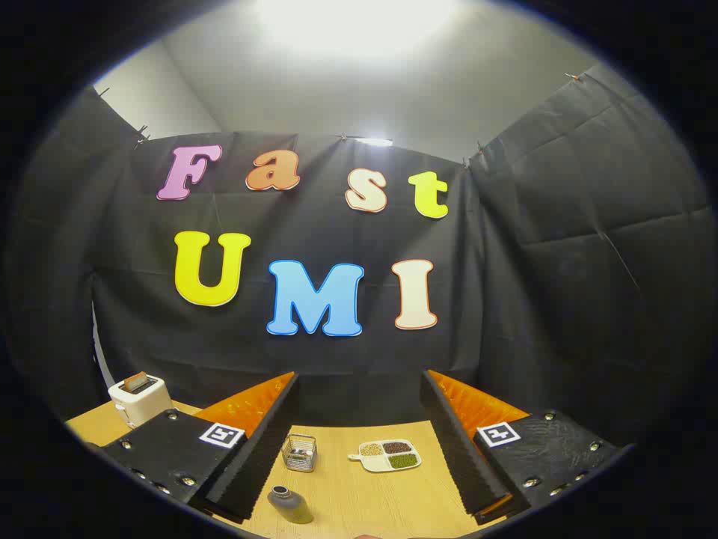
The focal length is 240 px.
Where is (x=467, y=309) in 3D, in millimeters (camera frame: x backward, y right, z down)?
(-868, 419, 174)

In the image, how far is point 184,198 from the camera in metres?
0.763

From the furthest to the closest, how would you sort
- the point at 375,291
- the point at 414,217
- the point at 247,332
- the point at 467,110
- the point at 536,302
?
the point at 467,110
the point at 414,217
the point at 375,291
the point at 247,332
the point at 536,302

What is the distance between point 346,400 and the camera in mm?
735

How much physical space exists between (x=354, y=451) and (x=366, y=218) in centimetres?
88.6

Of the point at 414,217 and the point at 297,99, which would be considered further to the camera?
the point at 297,99

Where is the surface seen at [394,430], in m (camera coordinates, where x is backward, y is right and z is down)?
(-0.610, 0.110, 0.583)

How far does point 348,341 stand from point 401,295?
26.2 centimetres

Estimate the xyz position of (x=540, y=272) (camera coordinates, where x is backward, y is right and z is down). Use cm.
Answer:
(-61.4, 56.5, 0.5)

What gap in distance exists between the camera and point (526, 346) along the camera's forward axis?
618mm

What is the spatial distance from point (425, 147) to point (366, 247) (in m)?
1.365

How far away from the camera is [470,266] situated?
36.14 inches

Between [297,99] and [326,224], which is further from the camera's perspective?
[297,99]

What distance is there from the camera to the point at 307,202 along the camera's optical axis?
2.819 feet

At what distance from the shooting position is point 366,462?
427 millimetres

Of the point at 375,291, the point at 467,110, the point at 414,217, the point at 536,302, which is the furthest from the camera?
the point at 467,110

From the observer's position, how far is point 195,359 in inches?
26.04

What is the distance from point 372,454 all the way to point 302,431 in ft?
0.818

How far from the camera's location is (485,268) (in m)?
0.897

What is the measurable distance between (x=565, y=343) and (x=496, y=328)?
1.022ft

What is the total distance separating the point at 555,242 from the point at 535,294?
199 millimetres

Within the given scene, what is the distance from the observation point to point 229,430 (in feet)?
0.211
